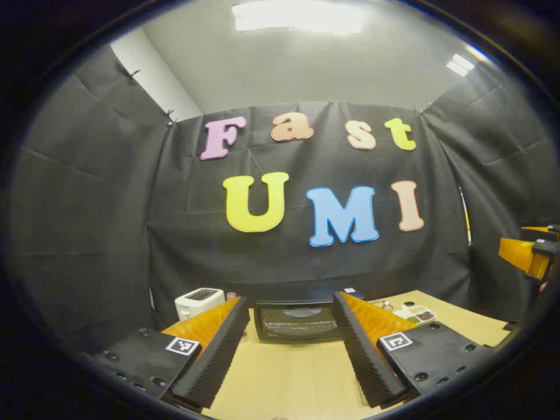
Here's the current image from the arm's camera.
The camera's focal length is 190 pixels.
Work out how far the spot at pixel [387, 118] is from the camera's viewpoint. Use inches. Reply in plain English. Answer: The range from the camera to the spot at pixel [387, 118] is 40.2 in.
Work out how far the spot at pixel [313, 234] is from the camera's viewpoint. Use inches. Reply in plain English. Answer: The range from the camera to the spot at pixel [313, 234] is 35.0 in.
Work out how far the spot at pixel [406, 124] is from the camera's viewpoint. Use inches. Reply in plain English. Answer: The range from the camera to the spot at pixel [406, 124] is 39.7 in.
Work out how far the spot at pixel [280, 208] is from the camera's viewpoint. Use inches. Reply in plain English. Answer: The range from the camera to the spot at pixel [280, 208] is 36.3 in.
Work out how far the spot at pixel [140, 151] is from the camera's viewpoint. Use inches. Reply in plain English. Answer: The range from the camera to the spot at pixel [140, 151] is 33.6 in.
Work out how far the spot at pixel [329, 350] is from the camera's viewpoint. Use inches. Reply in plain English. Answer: The range from the camera to the spot at pixel [329, 350] is 16.8 in.
